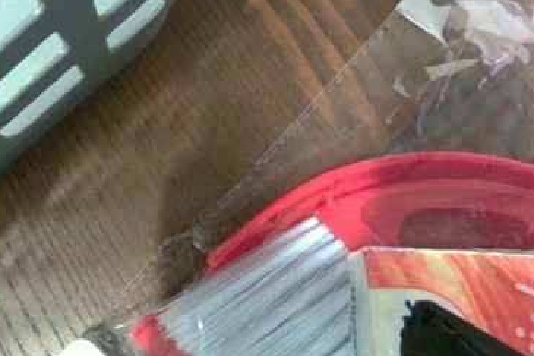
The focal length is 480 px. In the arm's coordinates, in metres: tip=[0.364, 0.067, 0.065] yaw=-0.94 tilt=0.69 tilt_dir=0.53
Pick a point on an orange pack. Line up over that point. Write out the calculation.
Orange pack: pixel (499, 318)
Going straight down, the gripper lands at: (178, 302)
Error right in the picture ≈ 0.080 m
Error up in the picture ≈ -0.001 m
Picture right, in the arm's axes = (cos(yaw), sin(yaw)) = (cos(-0.94), sin(-0.94)) = (0.590, -0.808)
Picture up, in the arm's axes = (-sin(yaw), cos(yaw)) = (0.808, 0.590)
Move = error right × picture right + error up × picture up = 0.080 × (0.590, -0.808) + (-0.001) × (0.808, 0.590) = (0.046, -0.065) m
New position = tip + move = (0.364, 0.067) + (0.046, -0.065) = (0.410, 0.002) m
Distance to move = √(0.046² + (-0.065)²) = 0.080 m
Lined up before the move (within 0.02 m)? 0.080 ≥ 0.02, so no
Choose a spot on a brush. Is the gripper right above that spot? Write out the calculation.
Brush: pixel (267, 311)
Going straight down, the gripper lands at: (178, 302)
Error right in the picture ≈ 0.029 m
Error up in the picture ≈ -0.003 m
Picture right, in the arm's axes = (cos(yaw), sin(yaw)) = (cos(-0.94), sin(-0.94)) = (0.590, -0.808)
Picture up, in the arm's axes = (-sin(yaw), cos(yaw)) = (0.808, 0.590)
Move = error right × picture right + error up × picture up = 0.029 × (0.590, -0.808) + (-0.003) × (0.808, 0.590) = (0.015, -0.025) m
New position = tip + move = (0.364, 0.067) + (0.015, -0.025) = (0.379, 0.042) m
Distance to move = √(0.015² + (-0.025)²) = 0.029 m
Lined up (within 0.02 m)? 0.029 ≥ 0.02, so no
